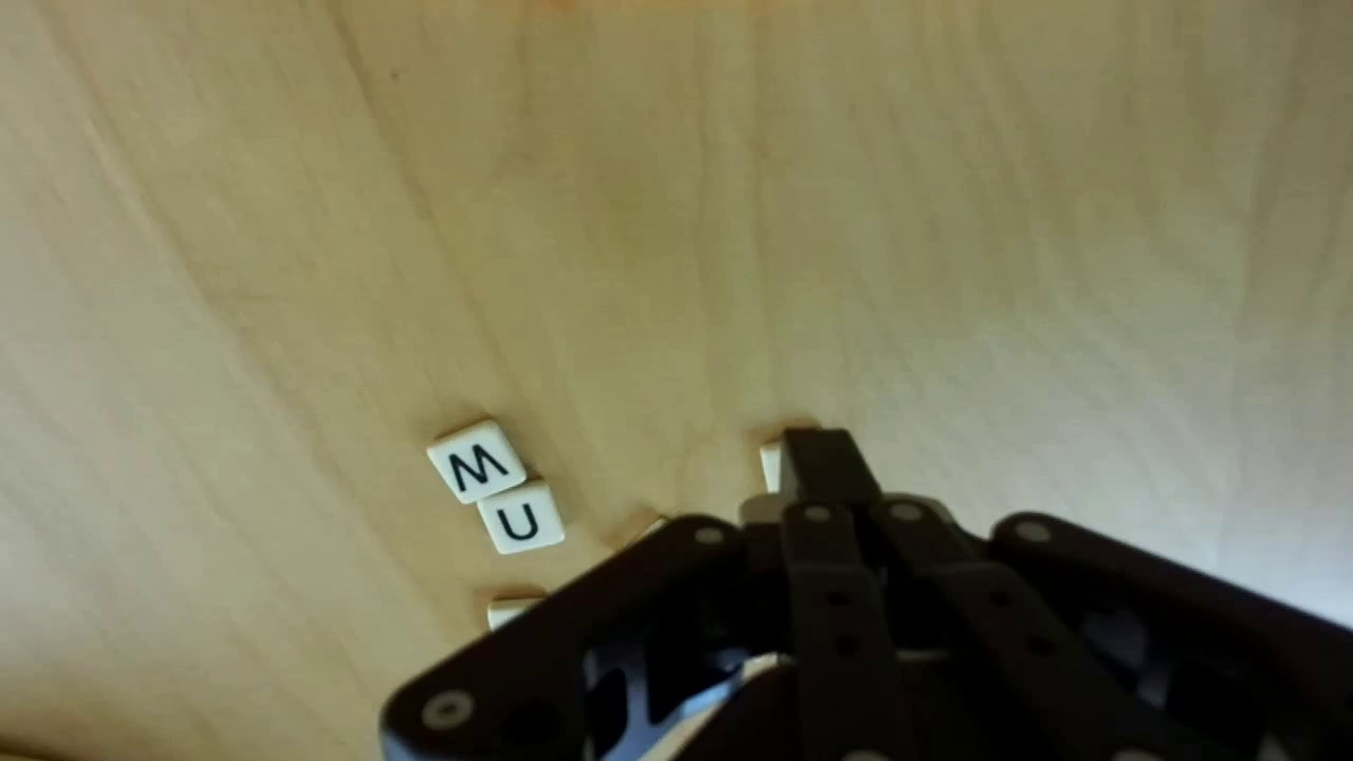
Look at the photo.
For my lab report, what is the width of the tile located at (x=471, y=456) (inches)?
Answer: 0.8 in
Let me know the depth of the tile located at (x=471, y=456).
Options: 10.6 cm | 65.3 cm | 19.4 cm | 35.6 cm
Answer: 19.4 cm
